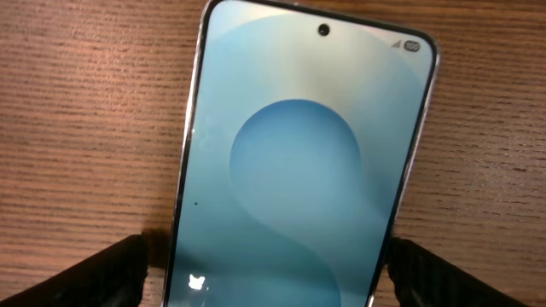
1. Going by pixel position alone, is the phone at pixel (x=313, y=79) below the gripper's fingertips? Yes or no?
No
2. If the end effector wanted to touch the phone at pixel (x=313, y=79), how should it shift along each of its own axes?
1.2 cm right, 5.7 cm up, 1.0 cm forward
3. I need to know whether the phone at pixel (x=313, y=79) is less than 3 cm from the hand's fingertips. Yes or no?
No
